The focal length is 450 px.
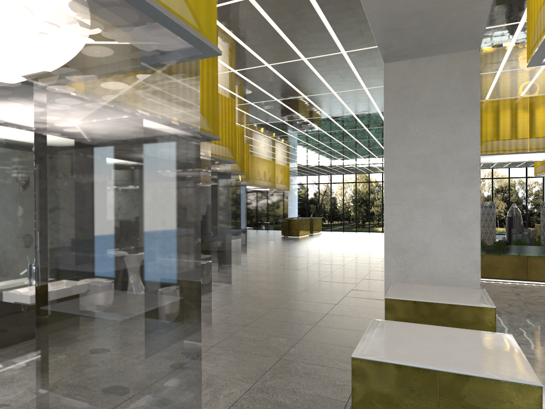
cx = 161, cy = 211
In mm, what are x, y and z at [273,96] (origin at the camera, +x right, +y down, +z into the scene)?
(3472, -3568, 14067)

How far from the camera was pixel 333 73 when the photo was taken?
1174cm

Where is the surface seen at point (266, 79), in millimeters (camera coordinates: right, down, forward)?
(2841, -3556, 12260)

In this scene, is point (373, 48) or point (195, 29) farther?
point (373, 48)

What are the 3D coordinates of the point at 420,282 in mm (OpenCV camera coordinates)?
(5070, 1397, 8934)

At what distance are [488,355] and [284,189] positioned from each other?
110 ft

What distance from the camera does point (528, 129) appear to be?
14.2 meters

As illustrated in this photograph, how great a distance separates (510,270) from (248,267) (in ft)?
28.6

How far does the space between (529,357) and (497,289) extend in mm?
7308

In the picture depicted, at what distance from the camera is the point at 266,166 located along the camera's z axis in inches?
1258

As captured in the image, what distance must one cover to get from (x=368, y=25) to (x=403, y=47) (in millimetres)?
801

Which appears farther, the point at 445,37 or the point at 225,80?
the point at 225,80

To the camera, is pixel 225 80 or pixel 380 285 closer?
pixel 225 80

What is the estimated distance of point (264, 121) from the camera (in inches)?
712

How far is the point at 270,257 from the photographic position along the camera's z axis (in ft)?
73.5

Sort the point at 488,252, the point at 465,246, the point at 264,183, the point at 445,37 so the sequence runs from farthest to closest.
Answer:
the point at 264,183, the point at 488,252, the point at 465,246, the point at 445,37

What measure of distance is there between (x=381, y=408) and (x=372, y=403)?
0.07 m

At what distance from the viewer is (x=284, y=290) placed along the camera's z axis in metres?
13.4

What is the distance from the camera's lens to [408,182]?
902 cm

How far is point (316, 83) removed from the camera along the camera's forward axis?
12640 millimetres

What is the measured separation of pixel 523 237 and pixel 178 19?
18214 mm

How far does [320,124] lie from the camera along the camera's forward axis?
18.9 meters

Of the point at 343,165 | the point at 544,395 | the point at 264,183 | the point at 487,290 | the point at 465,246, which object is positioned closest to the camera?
the point at 544,395
